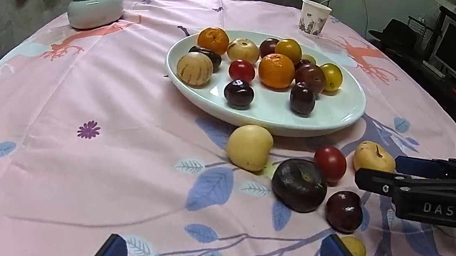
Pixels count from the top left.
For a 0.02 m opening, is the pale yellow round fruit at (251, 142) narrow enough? no
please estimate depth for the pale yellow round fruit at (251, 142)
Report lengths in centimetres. ~20.1 cm
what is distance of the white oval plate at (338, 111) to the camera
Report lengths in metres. ~0.290 m
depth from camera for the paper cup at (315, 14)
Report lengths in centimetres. ~47.0 cm
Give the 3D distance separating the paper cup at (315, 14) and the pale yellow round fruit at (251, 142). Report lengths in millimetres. ~459 mm
